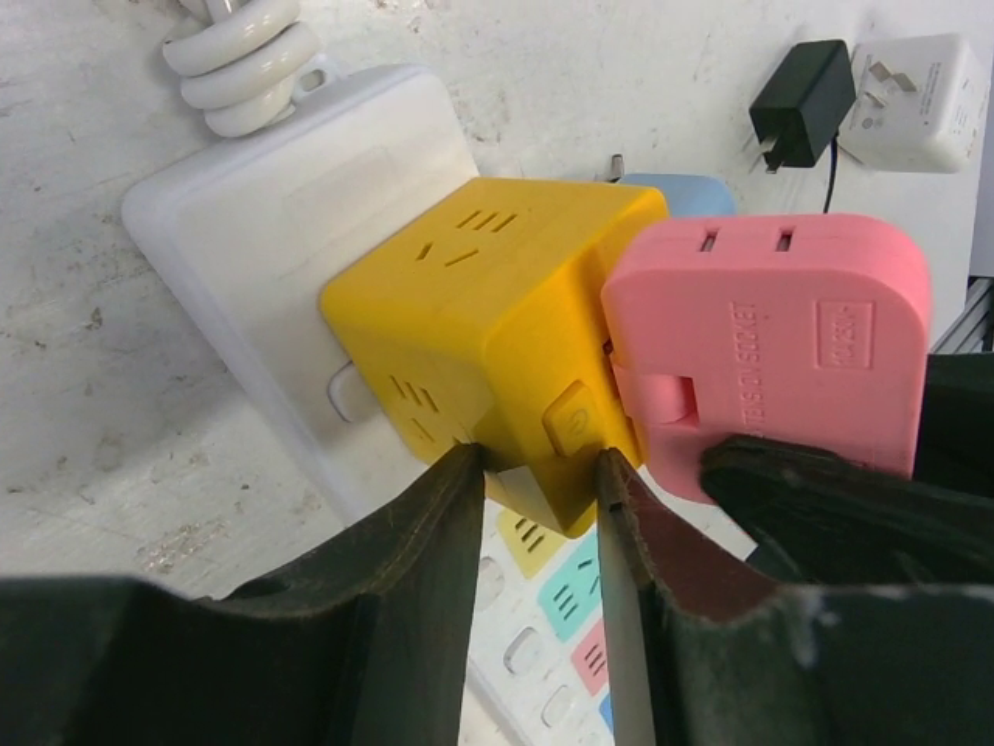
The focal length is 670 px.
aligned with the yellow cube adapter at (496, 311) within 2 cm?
No
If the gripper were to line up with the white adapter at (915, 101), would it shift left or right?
Right
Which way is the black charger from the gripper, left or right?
Right
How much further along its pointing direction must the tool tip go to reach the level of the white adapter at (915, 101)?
~24.7 cm
